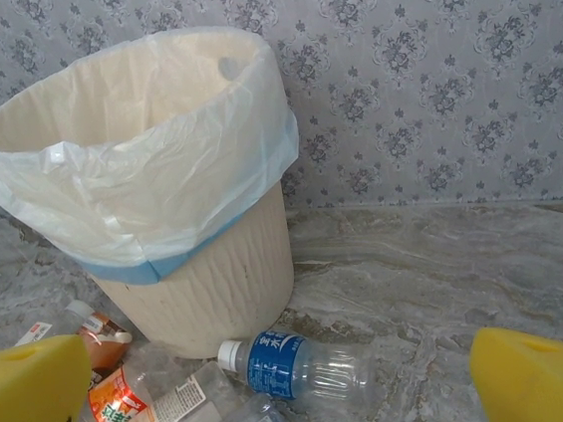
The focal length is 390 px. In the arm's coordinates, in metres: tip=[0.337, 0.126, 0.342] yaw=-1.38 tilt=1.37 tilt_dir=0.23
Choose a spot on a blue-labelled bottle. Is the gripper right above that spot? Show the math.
Blue-labelled bottle: at (294, 366)
Going straight down, the gripper lands: below the image
Error right in the image ≈ -0.038 m
Error up in the image ≈ 0.148 m
Image right, in the arm's axes = (cos(yaw), sin(yaw)) = (cos(-1.38), sin(-1.38)) = (0.190, -0.982)
Image up, in the arm's axes = (-sin(yaw), cos(yaw)) = (0.982, 0.190)
Move = error right · image right + error up · image up = -0.038 · (0.190, -0.982) + 0.148 · (0.982, 0.190) = (0.138, 0.065) m
Goal = tip + move = (0.337, 0.126) + (0.138, 0.065) = (0.475, 0.191) m
Length of the move = √(0.138² + 0.065²) = 0.153 m
Lined up (within 0.02 m)? 0.153 ≥ 0.02, so no
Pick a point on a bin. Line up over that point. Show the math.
Bin: at (205, 293)
Going straight down, the gripper lands: below the image
Error right in the image ≈ -0.109 m
Error up in the image ≈ 0.195 m
Image right, in the arm's axes = (cos(yaw), sin(yaw)) = (cos(-1.38), sin(-1.38)) = (0.190, -0.982)
Image up, in the arm's axes = (-sin(yaw), cos(yaw)) = (0.982, 0.190)
Move = error right · image right + error up · image up = -0.109 · (0.190, -0.982) + 0.195 · (0.982, 0.190) = (0.171, 0.144) m
Goal = tip + move = (0.337, 0.126) + (0.171, 0.144) = (0.508, 0.270) m
Length of the move = √(0.171² + 0.144²) = 0.224 m
Lined up to begin with (within 0.02 m)? 0.224 ≥ 0.02, so no
